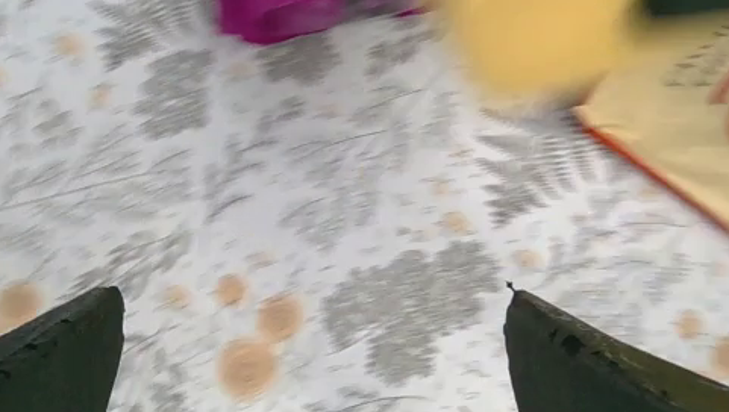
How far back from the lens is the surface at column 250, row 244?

about 17.7 inches

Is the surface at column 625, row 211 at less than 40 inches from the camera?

yes

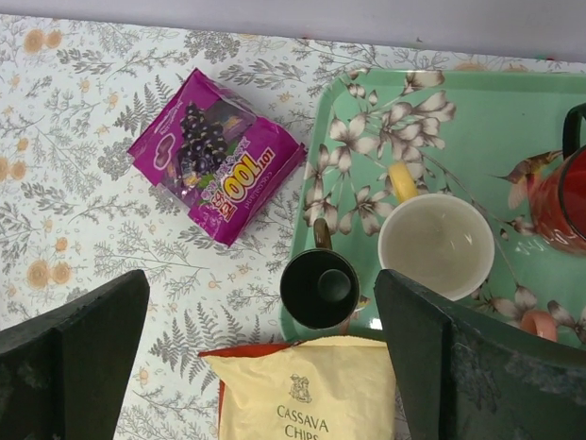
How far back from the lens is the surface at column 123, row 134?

about 20.7 inches

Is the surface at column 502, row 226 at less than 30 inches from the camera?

yes

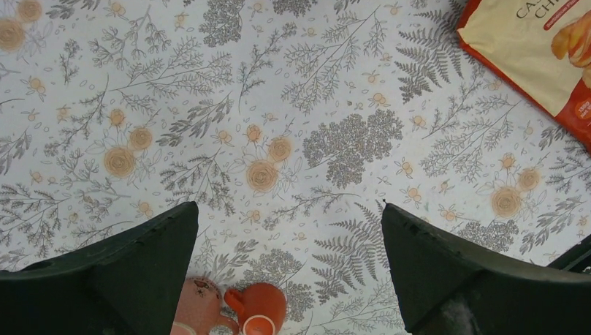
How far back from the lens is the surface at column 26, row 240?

about 15.7 inches

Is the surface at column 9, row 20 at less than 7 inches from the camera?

no

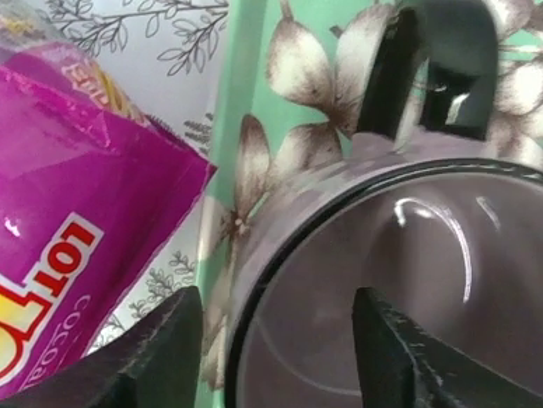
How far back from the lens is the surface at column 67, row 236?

about 5.0 inches

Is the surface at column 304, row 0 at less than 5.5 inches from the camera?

no

